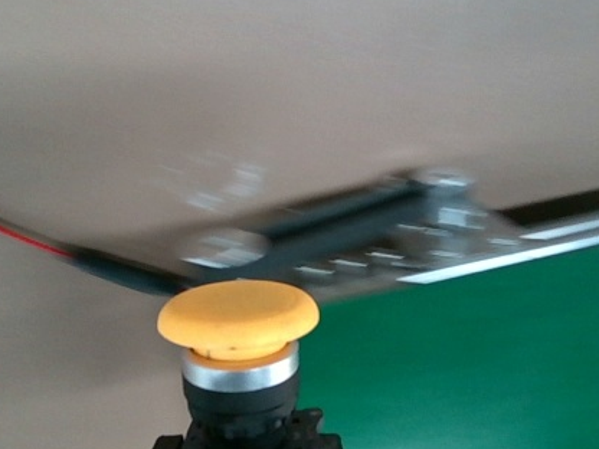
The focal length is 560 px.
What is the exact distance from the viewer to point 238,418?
133 millimetres

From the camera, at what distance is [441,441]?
25.1cm

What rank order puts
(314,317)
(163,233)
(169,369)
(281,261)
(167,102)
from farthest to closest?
(169,369) → (163,233) → (167,102) → (281,261) → (314,317)

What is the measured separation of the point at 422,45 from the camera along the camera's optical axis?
0.26 metres

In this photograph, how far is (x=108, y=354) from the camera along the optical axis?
28.6 centimetres

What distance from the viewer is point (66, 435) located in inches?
11.76

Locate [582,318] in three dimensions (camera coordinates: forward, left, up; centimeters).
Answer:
(24.0, -12.2, -4.1)

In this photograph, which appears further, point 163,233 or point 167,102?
point 163,233

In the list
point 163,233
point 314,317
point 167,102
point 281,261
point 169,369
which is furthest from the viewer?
point 169,369

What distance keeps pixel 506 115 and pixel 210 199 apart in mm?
149

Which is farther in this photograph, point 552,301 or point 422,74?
point 422,74

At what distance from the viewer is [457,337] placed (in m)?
0.23

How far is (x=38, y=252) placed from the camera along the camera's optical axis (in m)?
0.26

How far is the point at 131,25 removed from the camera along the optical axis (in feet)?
0.77

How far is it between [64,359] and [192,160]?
126mm

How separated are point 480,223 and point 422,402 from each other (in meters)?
0.08

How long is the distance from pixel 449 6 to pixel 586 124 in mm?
96

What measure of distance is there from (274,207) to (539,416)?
0.16 meters

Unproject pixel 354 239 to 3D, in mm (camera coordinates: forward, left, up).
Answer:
(229, -22, -6)

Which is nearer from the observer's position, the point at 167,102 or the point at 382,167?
the point at 167,102

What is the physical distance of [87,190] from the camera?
255 millimetres

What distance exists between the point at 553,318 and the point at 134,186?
0.19 metres

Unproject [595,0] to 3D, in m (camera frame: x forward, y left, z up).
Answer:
(0.266, -0.137, 0.103)
